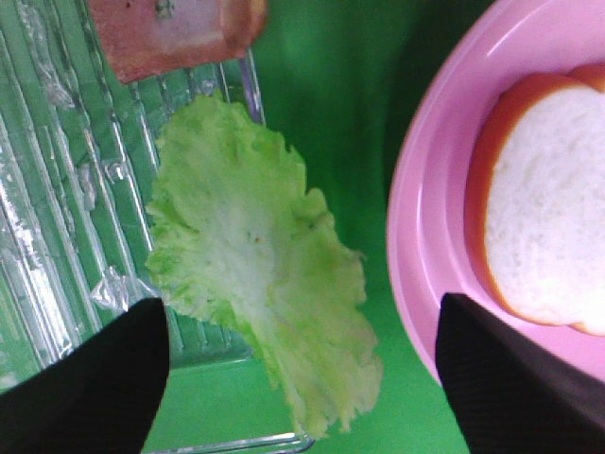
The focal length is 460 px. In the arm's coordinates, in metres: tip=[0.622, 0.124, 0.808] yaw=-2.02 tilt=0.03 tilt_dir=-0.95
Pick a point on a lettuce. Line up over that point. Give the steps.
Lettuce: at (249, 257)
Spot straight below the gripper: (299, 303)
Gap right in the picture ≈ -0.017 m
Gap up in the picture ≈ 0.002 m
Picture right, in the arm's axes = (cos(yaw), sin(yaw)) = (cos(-2.02), sin(-2.02)) = (-0.434, -0.901)
Picture up, in the arm's axes = (-sin(yaw), cos(yaw)) = (0.901, -0.434)
Move = gap right · picture right + gap up · picture up = -0.017 · (-0.434, -0.901) + 0.002 · (0.901, -0.434) = (0.009, 0.014) m
Target = tip + move = (0.622, 0.124) + (0.009, 0.014) = (0.631, 0.138) m
Length of the move = √(0.009² + 0.014²) = 0.017 m
Lined up before moving (within 0.02 m)? 0.017 < 0.02, so yes
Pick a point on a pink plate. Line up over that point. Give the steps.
Pink plate: at (522, 37)
Spot straight below the gripper: (299, 303)
Gap right in the picture ≈ 0.076 m
Gap up in the picture ≈ 0.073 m
Picture right, in the arm's axes = (cos(yaw), sin(yaw)) = (cos(-2.02), sin(-2.02)) = (-0.434, -0.901)
Picture up, in the arm's axes = (-sin(yaw), cos(yaw)) = (0.901, -0.434)
Move = gap right · picture right + gap up · picture up = 0.076 · (-0.434, -0.901) + 0.073 · (0.901, -0.434) = (0.033, -0.100) m
Target = tip + move = (0.622, 0.124) + (0.033, -0.100) = (0.655, 0.024) m
Length of the move = √(0.033² + (-0.100)²) = 0.105 m
Lined up before moving (within 0.02 m)? 0.105 ≥ 0.02, so no
